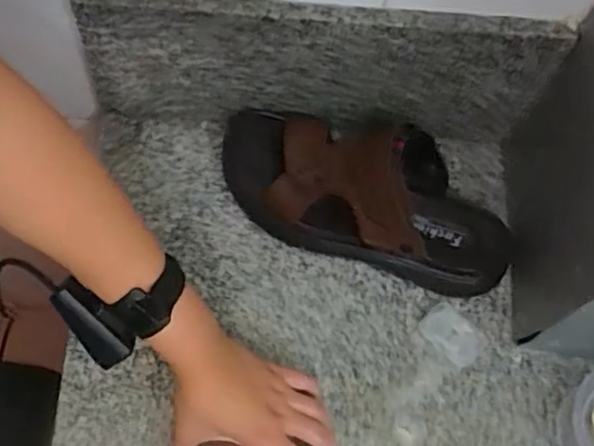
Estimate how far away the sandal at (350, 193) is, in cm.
58.0
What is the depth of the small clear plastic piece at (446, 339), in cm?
58.2
